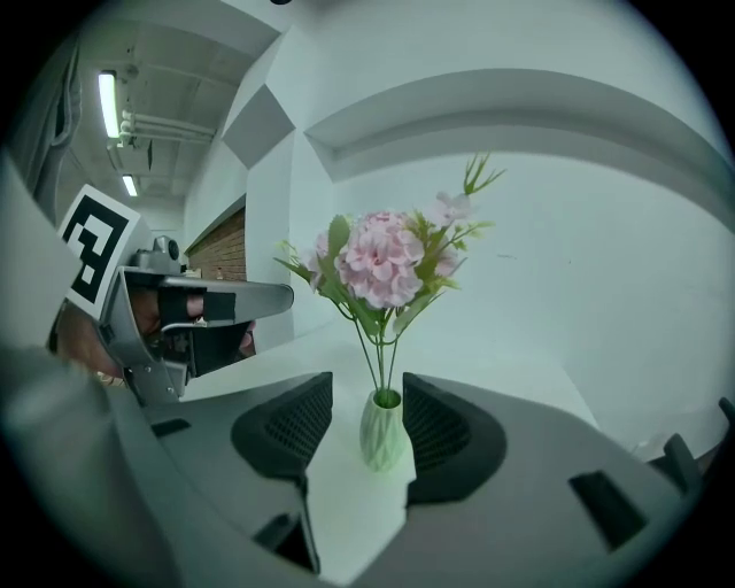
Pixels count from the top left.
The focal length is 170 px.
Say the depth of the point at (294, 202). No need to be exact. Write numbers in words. Forty-seven centimetres
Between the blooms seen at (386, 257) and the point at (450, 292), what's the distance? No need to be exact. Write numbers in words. Forty-two centimetres
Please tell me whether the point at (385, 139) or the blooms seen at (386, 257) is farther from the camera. The point at (385, 139)
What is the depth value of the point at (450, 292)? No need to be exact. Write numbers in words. Forty-four centimetres
